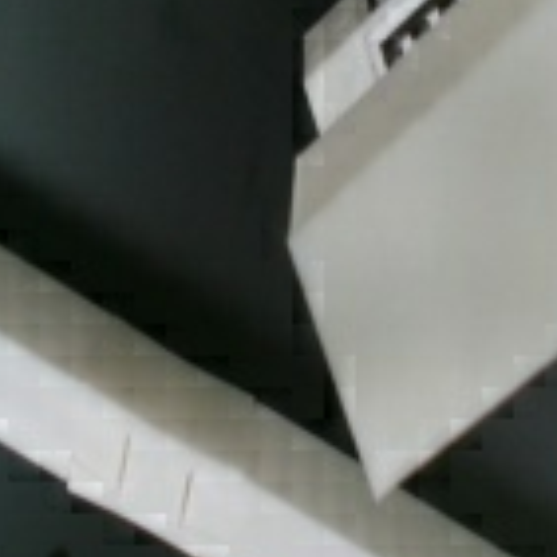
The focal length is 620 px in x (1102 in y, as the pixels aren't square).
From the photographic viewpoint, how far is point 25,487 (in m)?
0.232

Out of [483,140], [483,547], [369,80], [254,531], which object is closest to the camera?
[483,140]

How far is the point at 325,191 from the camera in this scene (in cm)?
9.9

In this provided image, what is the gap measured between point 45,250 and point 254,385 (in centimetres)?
7.5

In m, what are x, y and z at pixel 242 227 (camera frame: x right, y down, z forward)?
(-0.012, -0.010, 0.206)

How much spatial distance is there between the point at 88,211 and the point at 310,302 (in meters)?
0.129

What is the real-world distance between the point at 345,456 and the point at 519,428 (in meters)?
0.060

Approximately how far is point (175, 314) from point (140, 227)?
0.020m

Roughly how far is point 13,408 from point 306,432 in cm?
9.4

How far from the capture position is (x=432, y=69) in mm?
103

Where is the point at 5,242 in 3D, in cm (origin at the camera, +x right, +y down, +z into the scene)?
(-9.1, -0.7, 21.4)

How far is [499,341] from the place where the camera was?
3.87 inches

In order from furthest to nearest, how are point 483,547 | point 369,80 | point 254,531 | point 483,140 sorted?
point 483,547 > point 254,531 > point 369,80 > point 483,140

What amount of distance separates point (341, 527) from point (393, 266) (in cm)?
11.0

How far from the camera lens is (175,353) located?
217mm

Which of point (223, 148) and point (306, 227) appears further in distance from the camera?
point (223, 148)

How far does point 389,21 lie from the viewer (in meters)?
0.159

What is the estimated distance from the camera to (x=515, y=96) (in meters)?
0.091

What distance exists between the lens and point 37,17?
0.197m

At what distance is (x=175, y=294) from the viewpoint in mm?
213

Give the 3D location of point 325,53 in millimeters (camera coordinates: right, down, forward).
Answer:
(13, -34, 166)

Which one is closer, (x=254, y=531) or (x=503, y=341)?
(x=503, y=341)

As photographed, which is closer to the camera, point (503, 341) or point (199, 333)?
point (503, 341)
